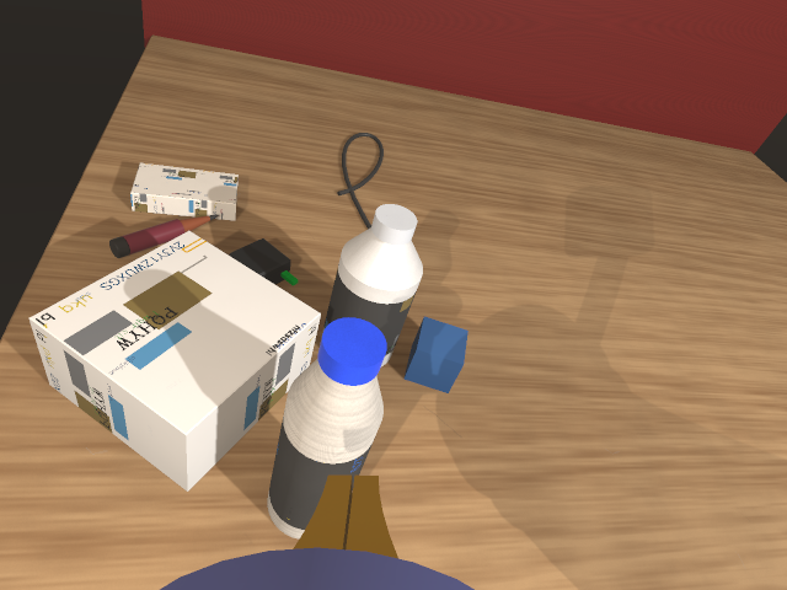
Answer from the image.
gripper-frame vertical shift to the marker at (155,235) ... Up: 9 millimeters.
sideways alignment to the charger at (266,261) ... Left: 101 millimeters.
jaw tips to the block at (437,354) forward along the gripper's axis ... 264 millimeters.
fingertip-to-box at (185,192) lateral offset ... Left: 190 millimeters.
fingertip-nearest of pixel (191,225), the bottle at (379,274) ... The bottle at (379,274).
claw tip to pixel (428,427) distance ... 277 millimeters.
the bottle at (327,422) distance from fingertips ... 108 millimeters.
